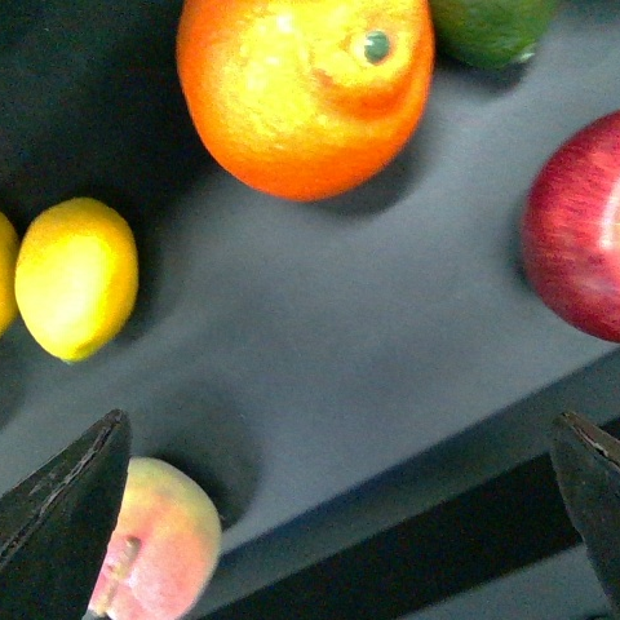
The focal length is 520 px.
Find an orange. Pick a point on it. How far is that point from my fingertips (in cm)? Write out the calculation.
Where the fingertips would meet: at (335, 431), depth: about 10.0 cm
Orange: at (308, 91), depth: about 15.6 cm
Ahead = object depth - fingertip depth = 15.6 - 10.0 = 5.6 cm
Right of the fingertips: about -0.4 cm
Down from the fingertips: about -9.1 cm
Total distance = sqrt(ahead^2 + right^2 + down^2) = sqrt(5.6^2 + (-0.4)^2 + (-9.1)^2) = 10.7 cm
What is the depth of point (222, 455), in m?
0.286
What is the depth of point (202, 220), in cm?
26.6
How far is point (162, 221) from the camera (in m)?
0.272
